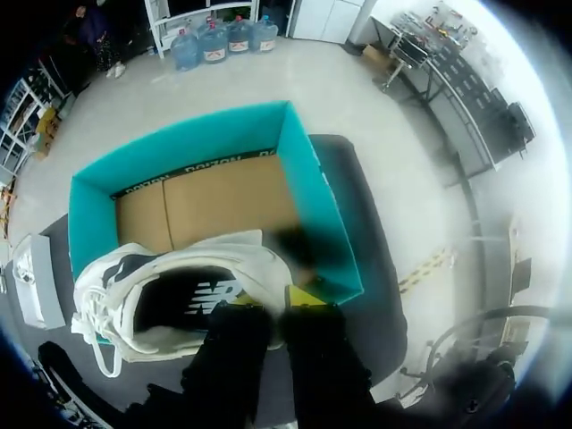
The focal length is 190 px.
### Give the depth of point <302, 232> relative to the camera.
It's 357 millimetres away.

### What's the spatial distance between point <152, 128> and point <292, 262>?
They're about 1571 millimetres apart.

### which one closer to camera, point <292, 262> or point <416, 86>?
I'd say point <292, 262>.

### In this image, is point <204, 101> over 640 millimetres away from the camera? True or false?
true

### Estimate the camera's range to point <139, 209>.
Close to 316 millimetres.

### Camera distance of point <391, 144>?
Depth: 1433 millimetres.

